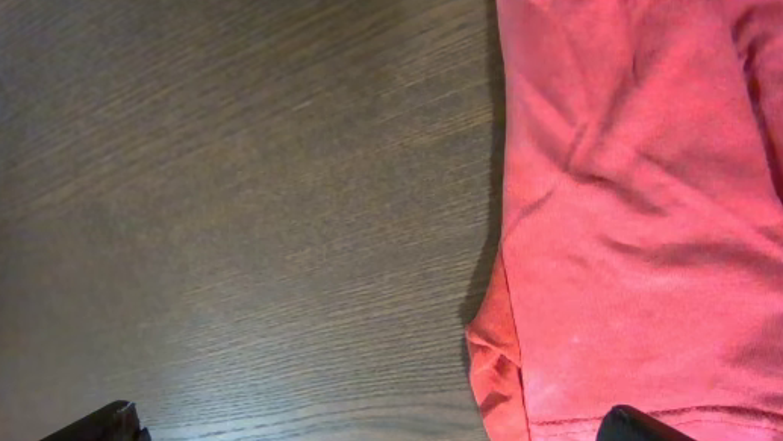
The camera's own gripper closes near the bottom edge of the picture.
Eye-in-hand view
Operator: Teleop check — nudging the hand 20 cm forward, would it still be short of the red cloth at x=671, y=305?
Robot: Nope
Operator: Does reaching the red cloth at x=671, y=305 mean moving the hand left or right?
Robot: Should be right.
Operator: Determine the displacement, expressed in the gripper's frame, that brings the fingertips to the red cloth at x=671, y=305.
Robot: The gripper should go 11.8 cm to the right, 2.9 cm down and 9.4 cm forward.
